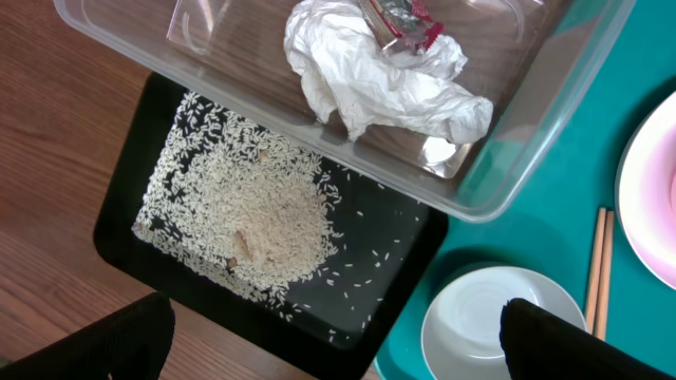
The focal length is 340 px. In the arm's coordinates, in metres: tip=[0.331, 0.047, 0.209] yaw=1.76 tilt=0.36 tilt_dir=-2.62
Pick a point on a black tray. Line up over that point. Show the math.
Black tray: at (339, 359)
Spot straight below the gripper: (368, 200)
Gap right in the picture: about -0.025 m
Gap up in the picture: about -0.152 m
Picture right, in the arm's axes = (cos(yaw), sin(yaw)) = (cos(1.76), sin(1.76)) = (-0.188, 0.982)
Picture up, in the arm's axes = (-sin(yaw), cos(yaw)) = (-0.982, -0.188)
Move = gap right * picture right + gap up * picture up = -0.025 * (-0.188, 0.982) + (-0.152) * (-0.982, -0.188) = (0.154, 0.004) m
Target = tip + move = (0.331, 0.047) + (0.154, 0.004) = (0.485, 0.051) m
Length of the move = sqrt(0.154^2 + 0.004^2) = 0.154 m
Lined up before moving (within 0.02 m)? 0.154 >= 0.02, so no
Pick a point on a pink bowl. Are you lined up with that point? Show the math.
Pink bowl: at (646, 179)
Spot straight below the gripper: (368, 200)
Gap right in the picture: about 0.214 m
Gap up in the picture: about 0.024 m
Picture right, in the arm's axes = (cos(yaw), sin(yaw)) = (cos(1.76), sin(1.76)) = (-0.188, 0.982)
Picture up, in the arm's axes = (-sin(yaw), cos(yaw)) = (-0.982, -0.188)
Move = gap right * picture right + gap up * picture up = 0.214 * (-0.188, 0.982) + 0.024 * (-0.982, -0.188) = (-0.064, 0.206) m
Target = tip + move = (0.331, 0.047) + (-0.064, 0.206) = (0.267, 0.253) m
Length of the move = sqrt((-0.064)^2 + 0.206^2) = 0.216 m
Lined up (within 0.02 m)? 0.216 >= 0.02, so no
